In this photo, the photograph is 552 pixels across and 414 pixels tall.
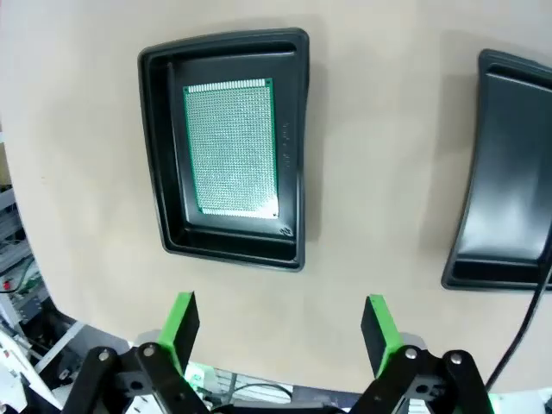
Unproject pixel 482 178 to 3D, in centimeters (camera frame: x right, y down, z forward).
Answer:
(16.9, -3.0, 21.0)

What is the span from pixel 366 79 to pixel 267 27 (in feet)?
0.286

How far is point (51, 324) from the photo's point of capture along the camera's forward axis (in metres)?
1.793

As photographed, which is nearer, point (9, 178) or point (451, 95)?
point (451, 95)

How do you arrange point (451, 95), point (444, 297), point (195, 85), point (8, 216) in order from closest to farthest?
point (451, 95) < point (195, 85) < point (444, 297) < point (8, 216)

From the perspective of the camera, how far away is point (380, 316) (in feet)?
0.368

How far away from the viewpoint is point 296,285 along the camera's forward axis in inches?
11.81

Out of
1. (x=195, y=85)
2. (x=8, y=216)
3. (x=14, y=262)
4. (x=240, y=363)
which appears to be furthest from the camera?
(x=8, y=216)

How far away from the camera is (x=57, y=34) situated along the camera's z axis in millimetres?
250

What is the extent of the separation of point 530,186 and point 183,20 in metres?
0.332

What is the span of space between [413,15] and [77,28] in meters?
0.331

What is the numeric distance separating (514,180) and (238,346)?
0.352 metres

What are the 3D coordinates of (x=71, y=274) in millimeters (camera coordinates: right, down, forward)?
(-322, 94, 407)

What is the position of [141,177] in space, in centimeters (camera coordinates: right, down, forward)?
(-13.6, -3.9, 29.4)

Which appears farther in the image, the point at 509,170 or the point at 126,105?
the point at 126,105

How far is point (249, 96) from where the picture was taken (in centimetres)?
23.5

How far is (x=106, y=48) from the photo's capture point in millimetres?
246

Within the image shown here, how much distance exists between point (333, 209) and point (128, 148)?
0.691 ft

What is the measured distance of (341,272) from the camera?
0.281 meters

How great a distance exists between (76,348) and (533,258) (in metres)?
3.345

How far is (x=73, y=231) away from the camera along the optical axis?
1.188ft

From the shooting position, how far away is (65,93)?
27.8 cm

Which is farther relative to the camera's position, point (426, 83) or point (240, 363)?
point (240, 363)
